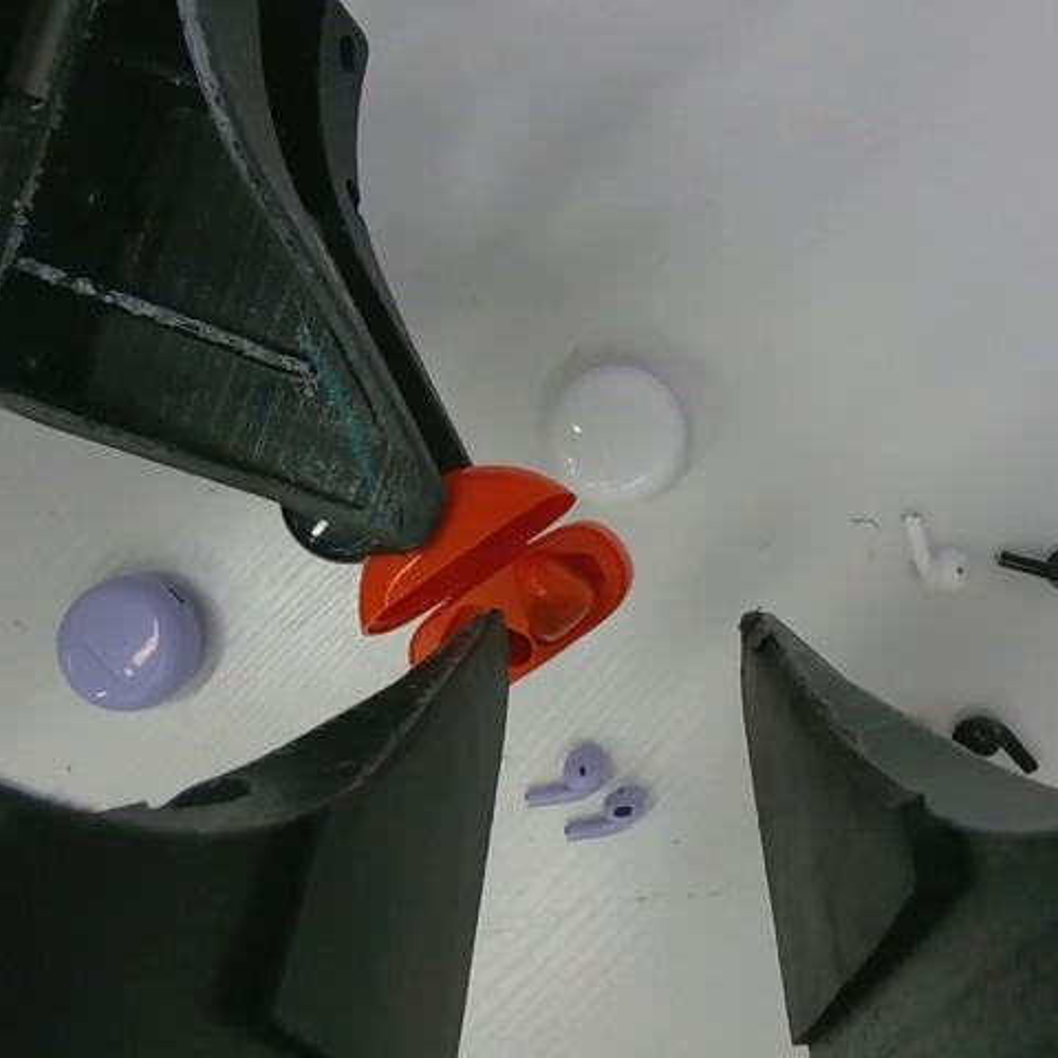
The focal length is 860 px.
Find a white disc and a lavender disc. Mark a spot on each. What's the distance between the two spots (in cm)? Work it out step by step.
White disc: pixel (616, 430), depth ≈ 30.3 cm
Lavender disc: pixel (128, 642), depth ≈ 30.6 cm
Gap in the image plane ≈ 19.0 cm
Depth gap = 30.6 − 30.3 = 0.3 cm
Distance = √(gap in the image plane² + depth gap²) = √(19.0² + 0.3²) = 19.0 cm
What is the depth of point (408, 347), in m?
0.174
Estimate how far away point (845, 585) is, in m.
0.316
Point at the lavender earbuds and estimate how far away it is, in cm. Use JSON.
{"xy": [587, 772], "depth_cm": 30.7}
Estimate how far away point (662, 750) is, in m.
0.317
